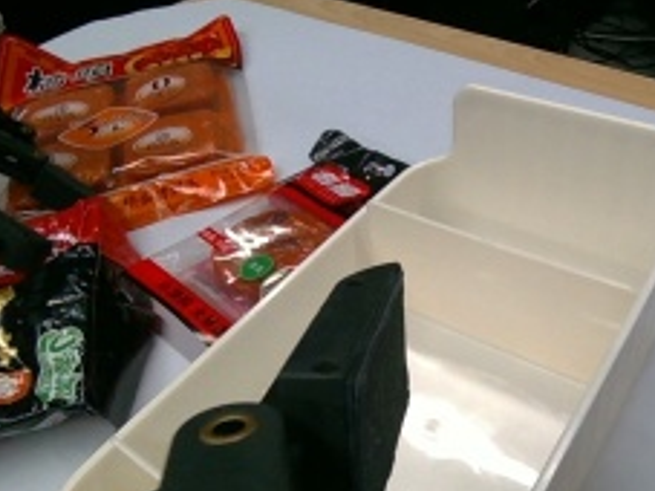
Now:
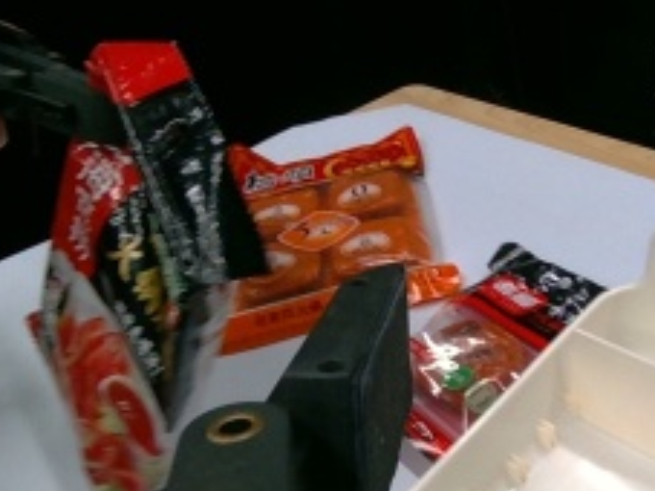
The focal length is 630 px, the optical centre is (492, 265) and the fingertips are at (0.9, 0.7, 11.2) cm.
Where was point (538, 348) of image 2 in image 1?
[338, 227]
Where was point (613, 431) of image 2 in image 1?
[424, 310]
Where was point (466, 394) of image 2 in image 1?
[263, 284]
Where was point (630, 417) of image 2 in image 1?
[438, 293]
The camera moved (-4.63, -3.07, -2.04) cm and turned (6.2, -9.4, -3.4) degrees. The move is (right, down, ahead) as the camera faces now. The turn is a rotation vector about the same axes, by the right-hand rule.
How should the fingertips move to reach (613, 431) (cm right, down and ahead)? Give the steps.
Match in image 1: (424, 310)
Lens distortion: small
Corrected for the turn = (424, 310) rotated by (-6.2, 9.4, 3.4) degrees = (523, 378)
Disparity in x = 523 − 613 = -90 px
Pixels from centre = 523 − 492 = 31 px
Depth = (focal length × move right − pixels from centre × move ahead) / disparity = (630 × (-4.63) − 31 × (-2.04)) / (-90) = (-2916.9 − (-63.24)) / (-90) = -2853.66 / (-90) = 31.7 cm
Right of the camera = (x − centre x) × depth / focal length = (613 − 492) × 31.7 / 630 = 6.1 cm
Down from the camera = (y − centre y) × depth / focal length = (431 − 265) × 31.7 / 630 = 8.4 cm
From the fingertips = (right, down, depth) − fingertips = (6.1, 8.4, 31.7) − (0.9, 0.7, 11.2) = (5.2, 7.7, 20.5) cm
If I closed now, would that point be between the fingertips? no
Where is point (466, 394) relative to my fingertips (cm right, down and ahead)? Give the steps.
Match in image 1: (263, 284)
Lens distortion: small
Corrected for the turn = (263, 284) rotated by (-6.2, 9.4, 3.4) degrees = (370, 340)
Disparity in x = 370 − 466 = -96 px
Pixels from centre = 370 − 492 = -122 px
Depth = (focal length × move right − pixels from centre × move ahead) / disparity = (630 × (-4.63) − (-122) × (-2.04)) / (-96) = (-2916.9 − 248.88) / (-96) = -3165.78 / (-96) = 33.0 cm
Right of the camera = (x − centre x) × depth / focal length = (466 − 492) × 33.0 / 630 = -1.4 cm
Down from the camera = (y − centre y) × depth / focal length = (394 − 265) × 33.0 / 630 = 6.8 cm
From the fingertips = (right, down, depth) − fingertips = (-1.4, 6.8, 33.0) − (0.9, 0.7, 11.2) = (-2.3, 6.1, 21.8) cm
If I closed now, would that point be between the fingertips? no
